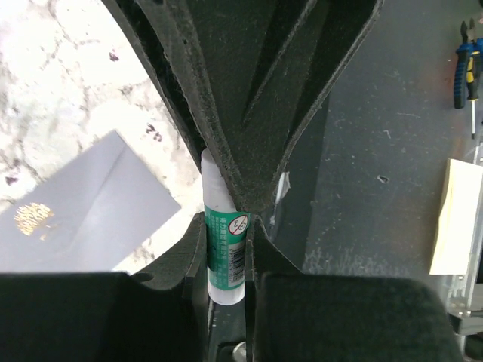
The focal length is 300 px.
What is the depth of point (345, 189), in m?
0.446
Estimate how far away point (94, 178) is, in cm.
30.0
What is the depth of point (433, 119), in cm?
52.2
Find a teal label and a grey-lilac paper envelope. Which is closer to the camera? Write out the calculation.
Teal label: pixel (227, 228), depth ≈ 11.9 cm
Grey-lilac paper envelope: pixel (84, 219), depth ≈ 29.8 cm
Compare the depths: 11.9 < 29.8
Closer: teal label
